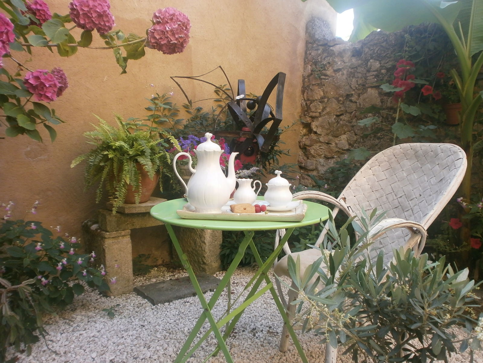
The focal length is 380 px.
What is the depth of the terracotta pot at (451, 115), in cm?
248.0
